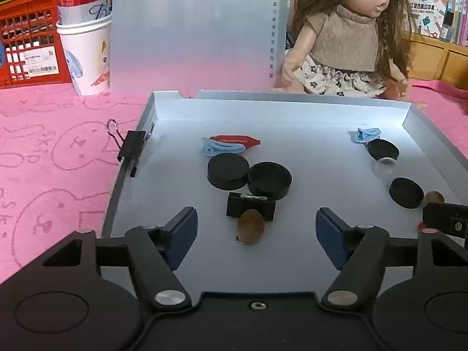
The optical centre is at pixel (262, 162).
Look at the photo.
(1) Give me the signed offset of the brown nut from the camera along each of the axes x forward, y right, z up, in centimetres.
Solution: (18.2, -0.5, -5.5)
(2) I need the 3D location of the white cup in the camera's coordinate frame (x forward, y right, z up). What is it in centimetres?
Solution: (30.6, -20.8, 10.0)
